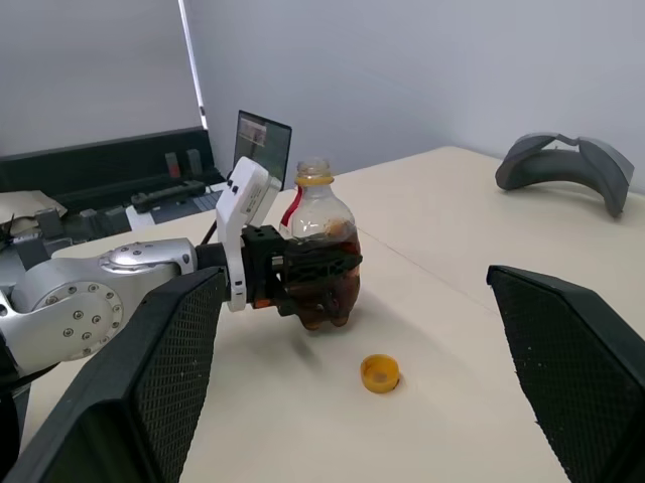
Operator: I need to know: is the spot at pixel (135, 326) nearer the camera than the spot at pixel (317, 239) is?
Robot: yes
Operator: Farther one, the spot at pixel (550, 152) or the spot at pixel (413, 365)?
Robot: the spot at pixel (550, 152)
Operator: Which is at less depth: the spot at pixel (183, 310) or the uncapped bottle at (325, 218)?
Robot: the spot at pixel (183, 310)
